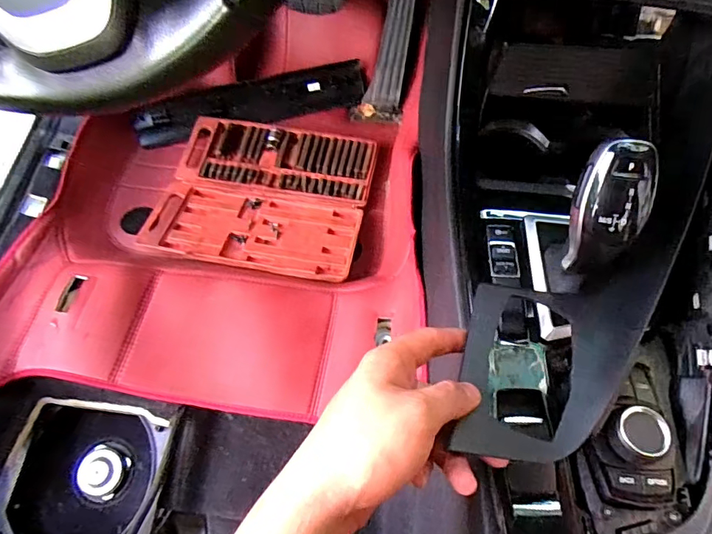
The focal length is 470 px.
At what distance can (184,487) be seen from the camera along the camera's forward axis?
1.959 ft

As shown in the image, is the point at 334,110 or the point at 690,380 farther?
the point at 334,110

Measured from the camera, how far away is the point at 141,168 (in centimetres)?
80.5

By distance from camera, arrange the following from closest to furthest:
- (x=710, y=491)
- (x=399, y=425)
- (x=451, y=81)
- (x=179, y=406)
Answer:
(x=399, y=425), (x=710, y=491), (x=451, y=81), (x=179, y=406)

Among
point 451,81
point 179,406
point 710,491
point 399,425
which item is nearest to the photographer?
point 399,425

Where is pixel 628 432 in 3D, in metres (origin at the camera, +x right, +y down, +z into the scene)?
(0.195, 0.118, 0.330)

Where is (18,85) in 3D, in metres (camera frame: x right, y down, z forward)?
(-0.158, -0.085, 0.226)

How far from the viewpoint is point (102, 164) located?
0.764m

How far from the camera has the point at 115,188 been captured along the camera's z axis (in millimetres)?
776

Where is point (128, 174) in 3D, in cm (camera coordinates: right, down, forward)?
(-37.7, -15.3, 79.2)

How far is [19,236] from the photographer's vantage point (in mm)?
665

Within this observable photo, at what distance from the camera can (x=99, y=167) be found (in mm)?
763

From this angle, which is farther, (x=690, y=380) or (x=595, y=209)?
(x=690, y=380)

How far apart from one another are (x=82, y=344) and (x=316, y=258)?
12.38 inches

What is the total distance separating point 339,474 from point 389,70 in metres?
0.767

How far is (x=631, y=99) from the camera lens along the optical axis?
492mm

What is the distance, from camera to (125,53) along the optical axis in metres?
0.211

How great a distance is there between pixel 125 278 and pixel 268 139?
0.331 metres

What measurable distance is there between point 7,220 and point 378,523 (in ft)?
2.135

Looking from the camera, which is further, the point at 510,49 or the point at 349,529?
the point at 510,49

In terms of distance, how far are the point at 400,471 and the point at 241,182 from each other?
0.615m

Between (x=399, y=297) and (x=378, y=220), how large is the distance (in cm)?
17.9

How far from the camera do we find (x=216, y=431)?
615mm
